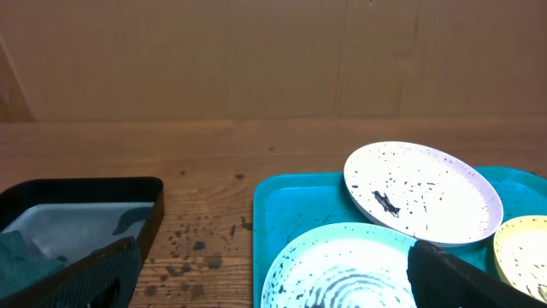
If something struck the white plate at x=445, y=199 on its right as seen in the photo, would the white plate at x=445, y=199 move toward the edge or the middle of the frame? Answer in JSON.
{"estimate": "the middle"}
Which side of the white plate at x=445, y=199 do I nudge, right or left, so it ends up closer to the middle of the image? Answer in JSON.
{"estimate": "right"}
